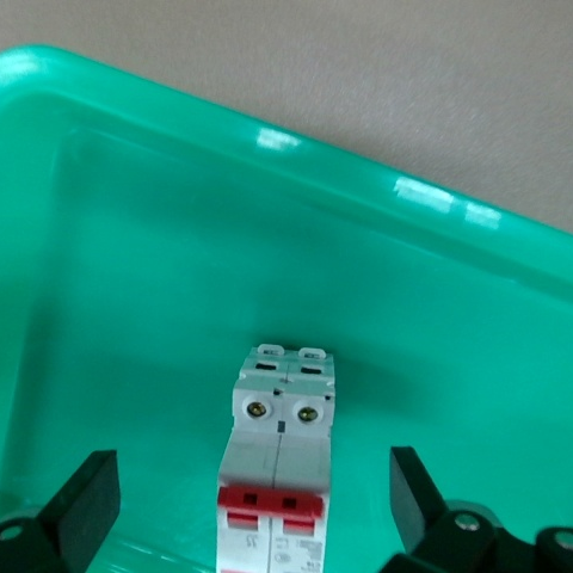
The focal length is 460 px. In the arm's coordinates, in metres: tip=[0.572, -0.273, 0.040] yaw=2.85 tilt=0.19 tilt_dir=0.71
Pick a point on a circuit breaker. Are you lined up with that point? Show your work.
Circuit breaker: at (276, 478)
Going straight down, the gripper lands at: (254, 456)
Gap right in the image ≈ 0.010 m
Gap up in the image ≈ 0.008 m, after correcting for the viewing angle (in raw pixels, the point is below the landing spot)
Image right, in the arm's axes = (cos(yaw), sin(yaw)) = (cos(2.85), sin(2.85)) = (-0.958, 0.287)
Image up, in the arm's axes = (-sin(yaw), cos(yaw)) = (-0.287, -0.958)
Move = gap right · image right + gap up · image up = 0.010 · (-0.958, 0.287) + 0.008 · (-0.287, -0.958) = (-0.012, -0.005) m
New position = tip + move = (0.572, -0.273) + (-0.012, -0.005) = (0.560, -0.278) m
Distance to move = √((-0.012)² + (-0.005)²) = 0.013 m
Lined up (within 0.02 m)? 0.013 < 0.02, so yes
